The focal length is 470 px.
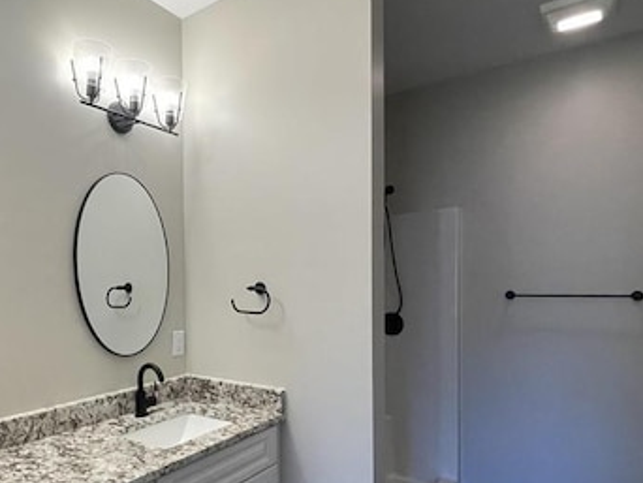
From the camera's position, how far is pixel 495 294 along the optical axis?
3032 mm

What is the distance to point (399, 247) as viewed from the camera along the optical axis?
3.30 meters

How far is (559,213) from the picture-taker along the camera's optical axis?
9.52 ft

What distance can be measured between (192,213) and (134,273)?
429 mm

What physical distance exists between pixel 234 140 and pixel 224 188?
0.22 meters

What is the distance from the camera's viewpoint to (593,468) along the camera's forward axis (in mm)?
2708

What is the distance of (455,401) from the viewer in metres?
3.03

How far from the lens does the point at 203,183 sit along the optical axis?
2208 millimetres

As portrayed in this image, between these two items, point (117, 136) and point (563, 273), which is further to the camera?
point (563, 273)

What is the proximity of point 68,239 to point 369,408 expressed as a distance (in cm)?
131

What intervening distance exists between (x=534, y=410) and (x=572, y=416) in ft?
0.59

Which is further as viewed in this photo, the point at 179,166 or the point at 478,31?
the point at 478,31

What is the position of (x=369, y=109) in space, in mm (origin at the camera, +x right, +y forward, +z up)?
(150, 1836, 467)

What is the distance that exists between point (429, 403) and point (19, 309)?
8.21 ft

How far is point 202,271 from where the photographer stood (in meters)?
2.20

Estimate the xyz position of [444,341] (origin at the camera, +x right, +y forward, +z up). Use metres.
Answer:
(0.74, 3.10, -0.65)

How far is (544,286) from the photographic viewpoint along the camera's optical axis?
2909 millimetres

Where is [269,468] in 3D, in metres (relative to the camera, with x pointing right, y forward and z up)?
(-0.22, 1.82, -0.92)

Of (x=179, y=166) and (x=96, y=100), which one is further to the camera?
(x=179, y=166)

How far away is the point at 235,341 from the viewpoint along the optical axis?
2.08 m

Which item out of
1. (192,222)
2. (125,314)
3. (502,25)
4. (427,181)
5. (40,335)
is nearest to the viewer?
(40,335)

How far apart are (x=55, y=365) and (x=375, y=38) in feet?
5.57

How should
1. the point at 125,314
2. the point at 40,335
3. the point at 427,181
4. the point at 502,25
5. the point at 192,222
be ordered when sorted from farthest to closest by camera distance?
the point at 427,181 → the point at 502,25 → the point at 192,222 → the point at 125,314 → the point at 40,335
